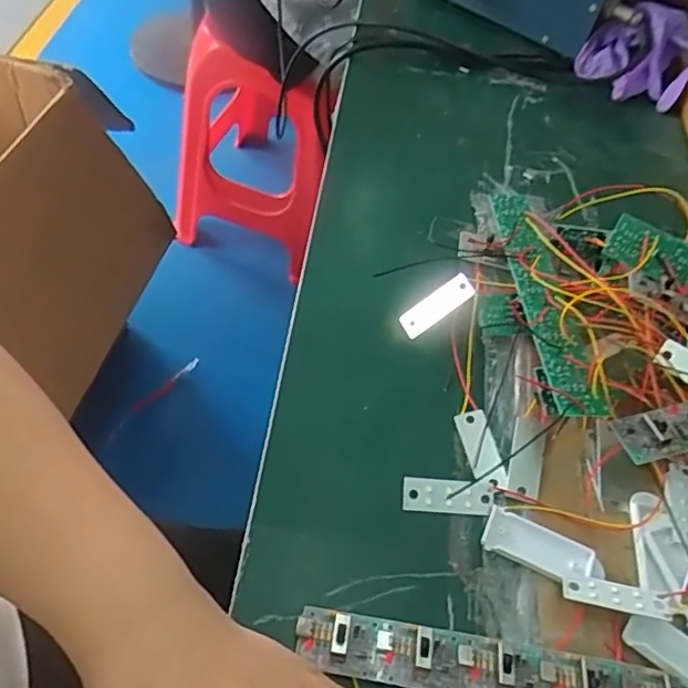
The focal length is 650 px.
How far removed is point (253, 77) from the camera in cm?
105.4

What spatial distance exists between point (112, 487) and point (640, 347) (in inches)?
10.61

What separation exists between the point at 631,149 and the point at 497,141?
11.0cm

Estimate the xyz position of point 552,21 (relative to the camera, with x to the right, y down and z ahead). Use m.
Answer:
(0.169, -0.261, 0.519)

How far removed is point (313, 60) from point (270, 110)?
56.4cm

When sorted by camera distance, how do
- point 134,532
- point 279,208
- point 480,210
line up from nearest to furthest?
point 134,532 → point 480,210 → point 279,208

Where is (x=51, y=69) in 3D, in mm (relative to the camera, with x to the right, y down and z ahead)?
(-378, -355, 832)

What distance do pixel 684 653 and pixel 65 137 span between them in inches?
36.12

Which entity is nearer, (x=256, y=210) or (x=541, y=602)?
(x=541, y=602)

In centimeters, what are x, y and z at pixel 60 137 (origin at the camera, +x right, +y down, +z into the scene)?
(-39.6, -28.8, 90.0)

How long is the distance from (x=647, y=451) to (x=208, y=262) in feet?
3.833

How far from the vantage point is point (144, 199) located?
3.070 ft

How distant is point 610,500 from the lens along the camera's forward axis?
32.6cm

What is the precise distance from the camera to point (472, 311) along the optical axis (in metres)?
0.369

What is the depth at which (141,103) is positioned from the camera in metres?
1.803

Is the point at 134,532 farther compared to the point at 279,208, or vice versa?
the point at 279,208

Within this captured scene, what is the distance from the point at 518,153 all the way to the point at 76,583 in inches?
15.82

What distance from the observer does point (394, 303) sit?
389mm

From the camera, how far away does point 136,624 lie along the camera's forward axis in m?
0.249

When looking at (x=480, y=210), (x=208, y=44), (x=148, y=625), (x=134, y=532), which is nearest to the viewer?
(x=148, y=625)

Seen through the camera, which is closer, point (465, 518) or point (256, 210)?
point (465, 518)

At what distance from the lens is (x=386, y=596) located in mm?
299

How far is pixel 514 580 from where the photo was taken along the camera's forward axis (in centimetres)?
30.8
